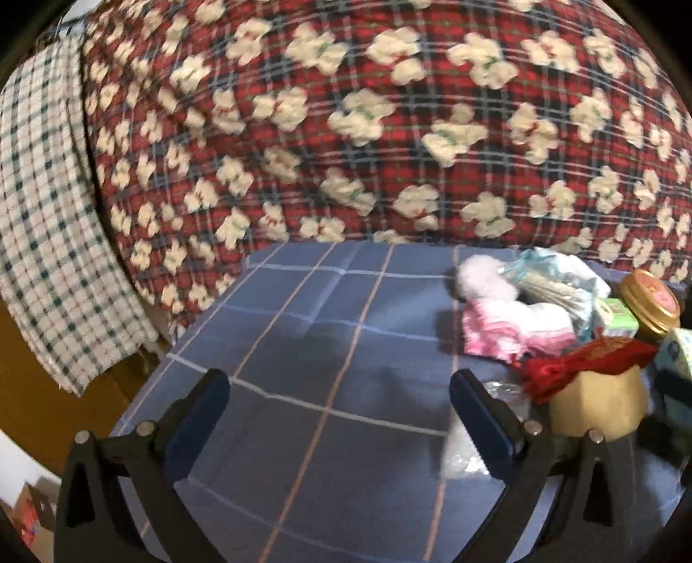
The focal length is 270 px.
So how far away from us is the spot at (366, 272) in this picture?
[1] 0.326 m
[2] 0.680 m
[1] 0.326 m
How far back from the lens is the spot at (449, 431)?
[1] 0.154 m
[2] 0.097 m
[1] 0.154 m
Can you see whether the spot at (455, 215) or the spot at (264, 331) is farther from the camera?
[1] the spot at (455, 215)
[2] the spot at (264, 331)
[1] the spot at (455, 215)
